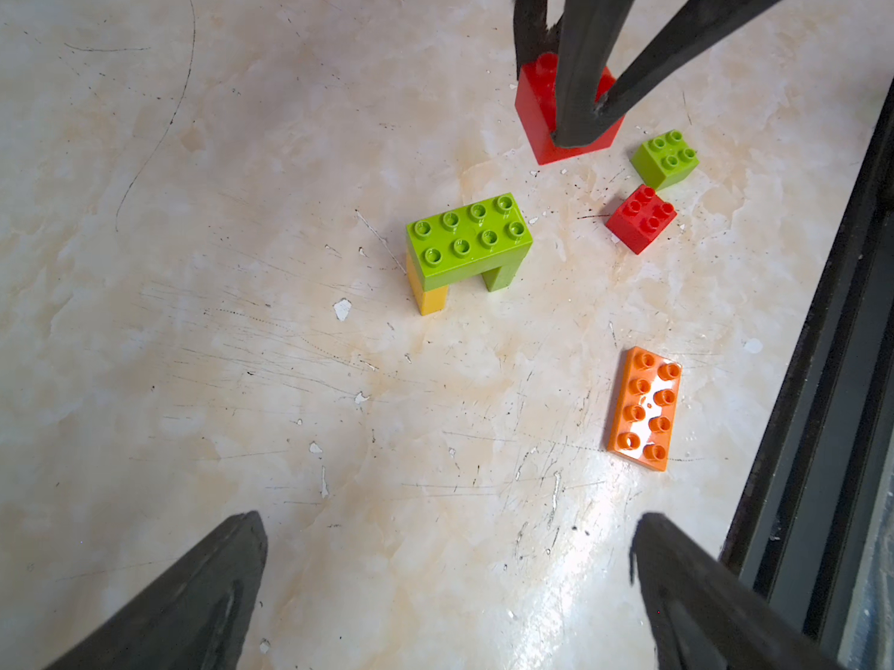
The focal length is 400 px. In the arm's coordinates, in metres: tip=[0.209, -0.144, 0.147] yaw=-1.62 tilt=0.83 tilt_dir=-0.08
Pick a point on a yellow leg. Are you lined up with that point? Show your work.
Yellow leg: at (430, 300)
Going straight down, the gripper lands at: (430, 502)
Gap right in the picture ≈ -0.001 m
Gap up in the picture ≈ 0.105 m
Picture right, in the arm's axes = (cos(yaw), sin(yaw)) = (cos(-1.62), sin(-1.62)) = (-0.049, -0.999)
Picture up, in the arm's axes = (-sin(yaw), cos(yaw)) = (0.999, -0.049)
Move = gap right * picture right + gap up * picture up = -0.001 * (-0.049, -0.999) + 0.105 * (0.999, -0.049) = (0.105, -0.004) m
Goal = tip + move = (0.209, -0.144) + (0.105, -0.004) = (0.314, -0.148) m
Length of the move = sqrt(0.105^2 + (-0.004)^2) = 0.105 m
Lined up (within 0.02 m)? 0.105 >= 0.02, so no
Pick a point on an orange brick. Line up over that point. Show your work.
Orange brick: at (649, 389)
Going straight down, the gripper lands at: (430, 502)
Gap right in the picture ≈ 0.130 m
Gap up in the picture ≈ 0.057 m
Picture right, in the arm's axes = (cos(yaw), sin(yaw)) = (cos(-1.62), sin(-1.62)) = (-0.049, -0.999)
Picture up, in the arm's axes = (-sin(yaw), cos(yaw)) = (0.999, -0.049)
Move = gap right * picture right + gap up * picture up = 0.130 * (-0.049, -0.999) + 0.057 * (0.999, -0.049) = (0.051, -0.133) m
Goal = tip + move = (0.209, -0.144) + (0.051, -0.133) = (0.260, -0.277) m
Length of the move = sqrt(0.051^2 + (-0.133)^2) = 0.142 m
Lined up before the move (within 0.02 m)? 0.142 >= 0.02, so no
